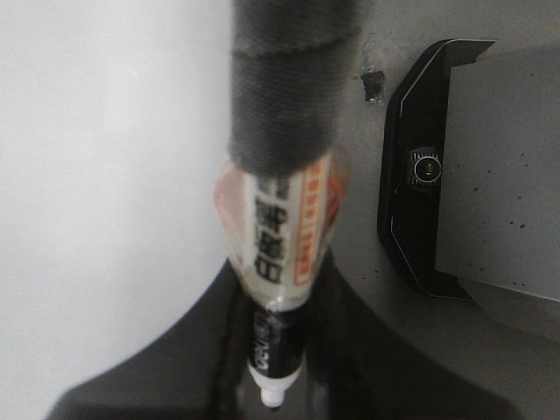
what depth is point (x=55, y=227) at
24.6 centimetres or so.

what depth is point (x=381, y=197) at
98.5 centimetres or so.

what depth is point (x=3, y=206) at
22.4 centimetres or so.

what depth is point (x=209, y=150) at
33.4 centimetres or so.

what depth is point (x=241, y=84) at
8.8 centimetres or so.

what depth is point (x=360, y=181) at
101.4 centimetres or so.

